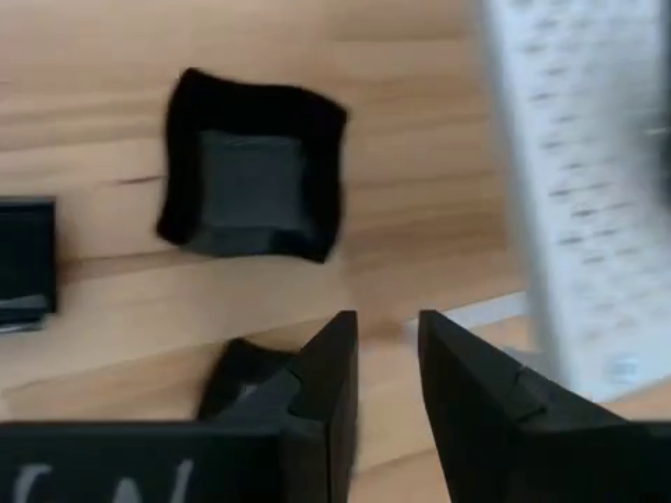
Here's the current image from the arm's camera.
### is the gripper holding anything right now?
no, there's nothing between its fingers.

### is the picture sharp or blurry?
pretty blurry

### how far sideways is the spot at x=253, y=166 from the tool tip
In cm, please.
left: 6.5 centimetres

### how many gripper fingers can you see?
two

